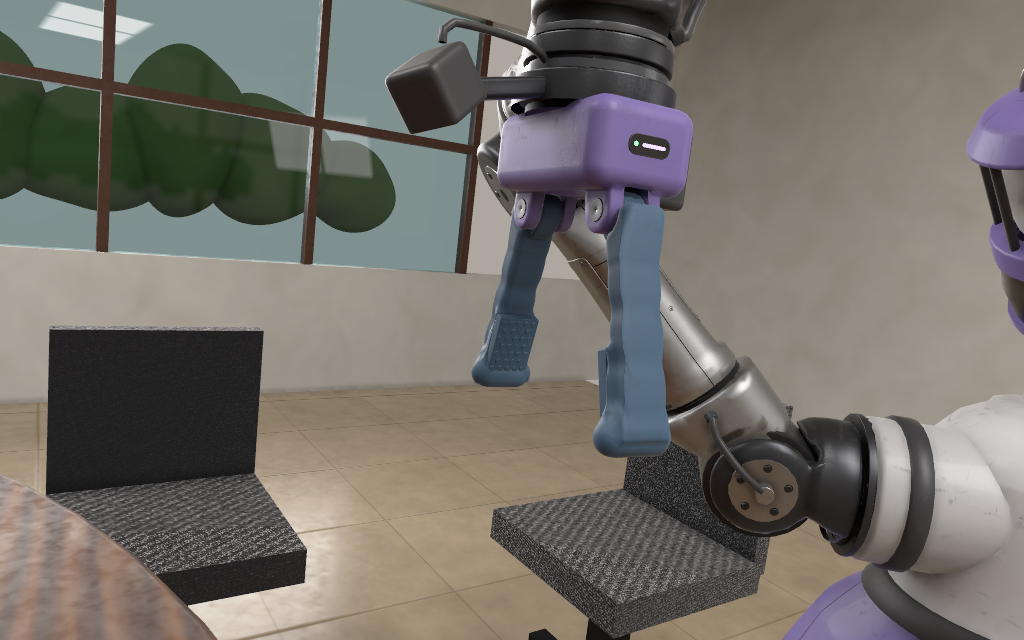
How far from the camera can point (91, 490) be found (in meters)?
1.721

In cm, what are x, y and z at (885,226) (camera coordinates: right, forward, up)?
(235.0, 442.5, 58.8)

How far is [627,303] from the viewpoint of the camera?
10.29 inches

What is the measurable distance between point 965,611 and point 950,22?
182.60 inches

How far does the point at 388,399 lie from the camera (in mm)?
4742

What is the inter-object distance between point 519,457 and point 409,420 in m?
0.817

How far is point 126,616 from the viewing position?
89.0 centimetres

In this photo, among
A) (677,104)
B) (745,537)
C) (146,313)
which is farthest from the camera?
(677,104)

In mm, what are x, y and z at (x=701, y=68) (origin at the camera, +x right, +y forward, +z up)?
(1531, 5681, 2032)

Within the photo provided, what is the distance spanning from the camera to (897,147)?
4.371 meters

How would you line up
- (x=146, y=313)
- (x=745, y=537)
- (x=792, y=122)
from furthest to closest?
(x=792, y=122)
(x=146, y=313)
(x=745, y=537)

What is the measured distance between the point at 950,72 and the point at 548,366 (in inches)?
132.61

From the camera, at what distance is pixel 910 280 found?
4.293 meters

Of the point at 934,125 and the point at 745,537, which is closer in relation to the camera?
the point at 745,537

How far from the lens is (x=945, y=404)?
4116 mm

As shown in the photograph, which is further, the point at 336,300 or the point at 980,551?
the point at 336,300

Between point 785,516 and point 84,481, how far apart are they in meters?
1.710

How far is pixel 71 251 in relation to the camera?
3.828 meters

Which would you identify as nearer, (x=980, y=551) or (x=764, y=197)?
(x=980, y=551)

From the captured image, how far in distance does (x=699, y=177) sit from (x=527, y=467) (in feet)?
10.140

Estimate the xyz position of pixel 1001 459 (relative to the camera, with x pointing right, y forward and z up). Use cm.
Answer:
(38.6, 55.5, -11.0)

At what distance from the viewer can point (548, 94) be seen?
275mm

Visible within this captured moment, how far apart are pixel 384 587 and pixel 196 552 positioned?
3.407ft
